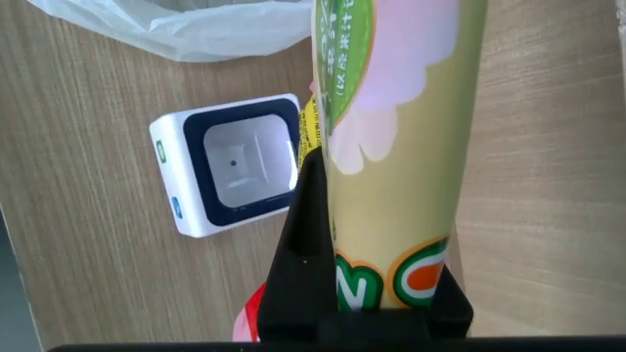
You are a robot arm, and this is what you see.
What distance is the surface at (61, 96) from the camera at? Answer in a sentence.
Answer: I'd estimate 23.3 cm.
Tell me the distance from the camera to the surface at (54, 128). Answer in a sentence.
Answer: The depth is 23.3 cm.
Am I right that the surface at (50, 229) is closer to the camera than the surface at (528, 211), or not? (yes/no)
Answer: Yes.
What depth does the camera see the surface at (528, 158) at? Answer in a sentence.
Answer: The depth is 33.3 cm.
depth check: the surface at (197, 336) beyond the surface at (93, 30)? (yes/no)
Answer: Yes.
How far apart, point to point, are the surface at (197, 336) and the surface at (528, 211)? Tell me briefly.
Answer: Somewhere around 36.1 cm.
